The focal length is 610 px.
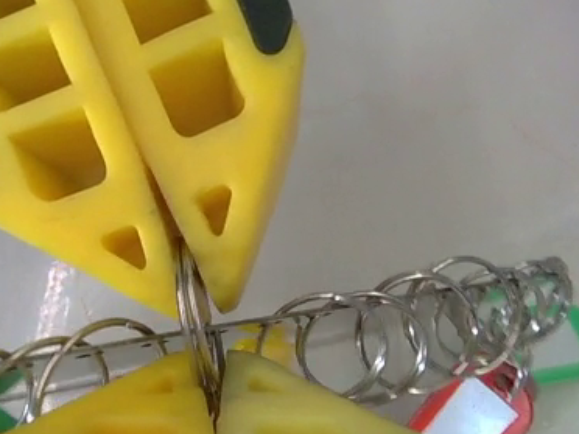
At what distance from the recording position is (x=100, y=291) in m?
0.211

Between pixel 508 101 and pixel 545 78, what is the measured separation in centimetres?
2.0

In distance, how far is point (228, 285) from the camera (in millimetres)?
83

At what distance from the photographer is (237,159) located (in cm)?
8.0

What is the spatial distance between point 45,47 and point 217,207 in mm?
31

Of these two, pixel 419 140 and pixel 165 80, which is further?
pixel 419 140

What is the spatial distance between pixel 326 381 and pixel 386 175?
8.1cm

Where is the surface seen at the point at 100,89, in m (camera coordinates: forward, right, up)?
(0.074, -0.024, 0.016)

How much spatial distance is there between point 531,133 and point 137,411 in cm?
21.1

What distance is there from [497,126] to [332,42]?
7.6 cm

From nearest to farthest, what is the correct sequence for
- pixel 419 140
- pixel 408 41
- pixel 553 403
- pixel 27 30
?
pixel 27 30 < pixel 553 403 < pixel 419 140 < pixel 408 41

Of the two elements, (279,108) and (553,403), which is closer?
(279,108)

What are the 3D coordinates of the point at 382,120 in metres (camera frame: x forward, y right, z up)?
(0.247, 0.036, 0.039)

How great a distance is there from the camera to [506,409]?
171 millimetres

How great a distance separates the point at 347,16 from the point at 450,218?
0.107 metres

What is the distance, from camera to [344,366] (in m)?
0.199

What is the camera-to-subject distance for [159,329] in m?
0.204

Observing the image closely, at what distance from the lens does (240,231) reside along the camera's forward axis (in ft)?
0.268

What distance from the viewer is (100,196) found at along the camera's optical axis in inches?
3.00

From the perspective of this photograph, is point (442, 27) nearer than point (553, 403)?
No

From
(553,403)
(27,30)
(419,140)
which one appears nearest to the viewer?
(27,30)

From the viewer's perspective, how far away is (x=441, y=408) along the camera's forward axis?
17.5 cm

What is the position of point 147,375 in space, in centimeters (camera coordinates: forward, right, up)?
(8.2, -1.9, -2.1)
